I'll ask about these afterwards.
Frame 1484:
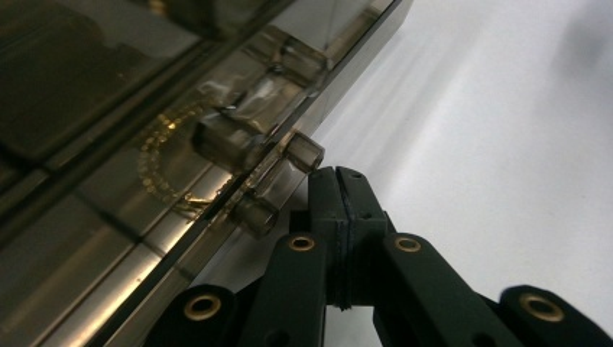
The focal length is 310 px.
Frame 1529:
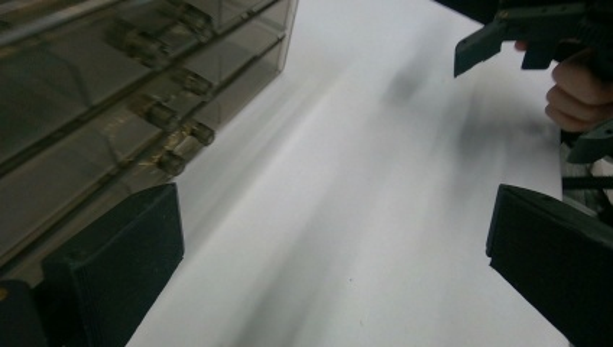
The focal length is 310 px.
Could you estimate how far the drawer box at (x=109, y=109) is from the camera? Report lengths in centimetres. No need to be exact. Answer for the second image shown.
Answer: Approximately 11 cm.
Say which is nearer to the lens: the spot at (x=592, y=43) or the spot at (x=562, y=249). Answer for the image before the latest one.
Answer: The closer one is the spot at (x=562, y=249).
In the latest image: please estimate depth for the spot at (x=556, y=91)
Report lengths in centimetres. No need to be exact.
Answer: Roughly 25 cm.
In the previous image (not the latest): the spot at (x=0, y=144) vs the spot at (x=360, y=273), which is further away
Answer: The spot at (x=360, y=273) is more distant.
